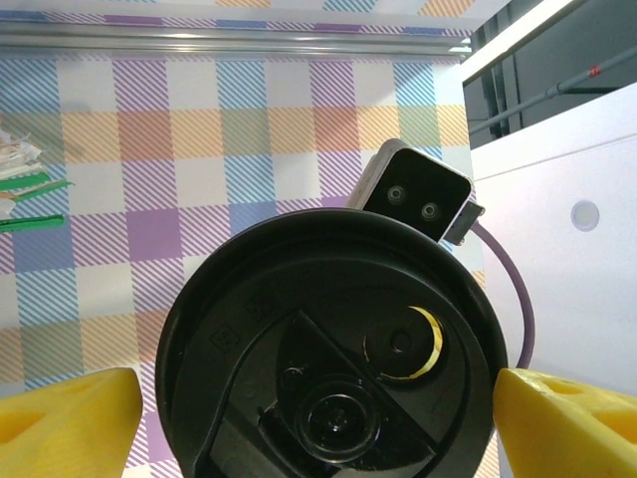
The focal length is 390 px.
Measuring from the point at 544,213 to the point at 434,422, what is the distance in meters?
1.538

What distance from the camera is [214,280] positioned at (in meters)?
0.090

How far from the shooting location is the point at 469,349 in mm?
91

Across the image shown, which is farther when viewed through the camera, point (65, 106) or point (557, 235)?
point (557, 235)

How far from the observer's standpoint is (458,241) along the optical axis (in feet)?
0.624

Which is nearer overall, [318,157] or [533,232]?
[318,157]

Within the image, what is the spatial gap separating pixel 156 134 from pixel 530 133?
1.397 meters

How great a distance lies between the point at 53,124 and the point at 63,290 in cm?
27.9

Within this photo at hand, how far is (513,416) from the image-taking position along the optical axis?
86 millimetres

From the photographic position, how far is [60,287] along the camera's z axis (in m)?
0.647

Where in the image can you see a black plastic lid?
(328, 349)

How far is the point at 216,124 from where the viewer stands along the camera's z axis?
2.350 feet

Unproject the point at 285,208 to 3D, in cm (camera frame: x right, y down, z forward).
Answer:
(-5.2, -6.0, 74.2)

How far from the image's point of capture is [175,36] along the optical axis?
26.78 inches

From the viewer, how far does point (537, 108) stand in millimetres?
2434

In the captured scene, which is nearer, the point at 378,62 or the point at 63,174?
the point at 63,174

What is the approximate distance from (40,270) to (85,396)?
0.699 meters

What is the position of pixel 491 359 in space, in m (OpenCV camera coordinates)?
(0.044, 0.029, 0.095)
